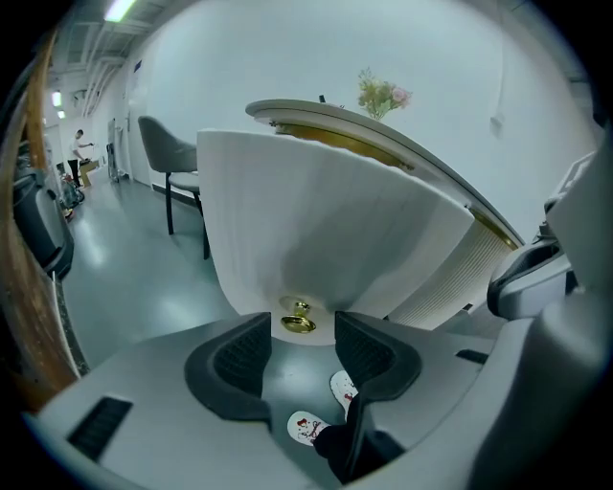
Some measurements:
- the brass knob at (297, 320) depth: 103 mm
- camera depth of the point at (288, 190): 66 mm
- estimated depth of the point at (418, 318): 563 mm
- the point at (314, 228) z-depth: 74 mm
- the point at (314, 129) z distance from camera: 233 mm
